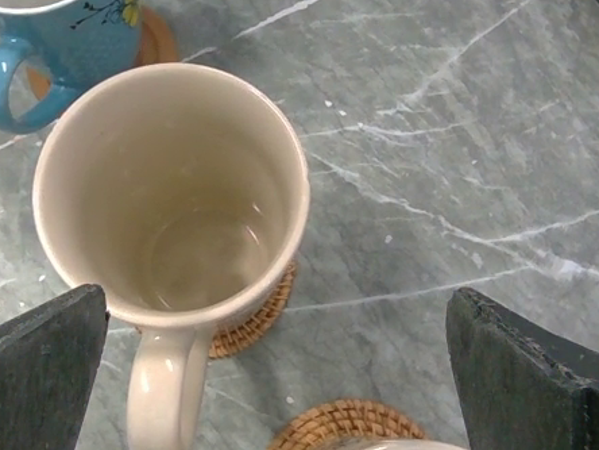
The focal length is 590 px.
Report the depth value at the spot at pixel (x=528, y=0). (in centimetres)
Around 40.1 centimetres.

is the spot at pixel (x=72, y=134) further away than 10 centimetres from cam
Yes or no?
yes

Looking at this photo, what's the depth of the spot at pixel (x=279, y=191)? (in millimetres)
I'd estimate 237 millimetres.

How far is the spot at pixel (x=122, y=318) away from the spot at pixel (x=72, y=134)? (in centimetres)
That's roughly 6.7 centimetres.

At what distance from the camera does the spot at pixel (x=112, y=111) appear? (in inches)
8.3 inches.

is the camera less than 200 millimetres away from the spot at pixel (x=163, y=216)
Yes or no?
no

